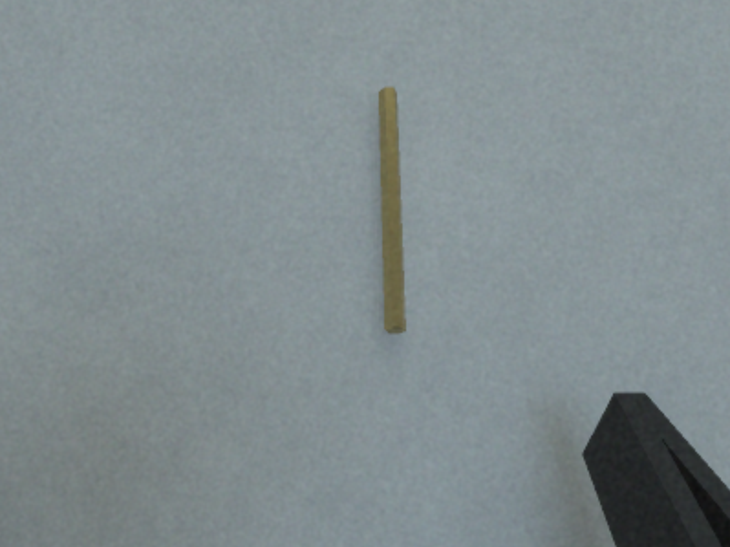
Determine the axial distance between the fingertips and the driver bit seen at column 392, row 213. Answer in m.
0.044 metres.

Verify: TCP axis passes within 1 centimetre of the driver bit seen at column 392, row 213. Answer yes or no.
No.

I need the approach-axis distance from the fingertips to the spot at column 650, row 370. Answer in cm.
2.0 centimetres.

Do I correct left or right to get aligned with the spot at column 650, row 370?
Right.

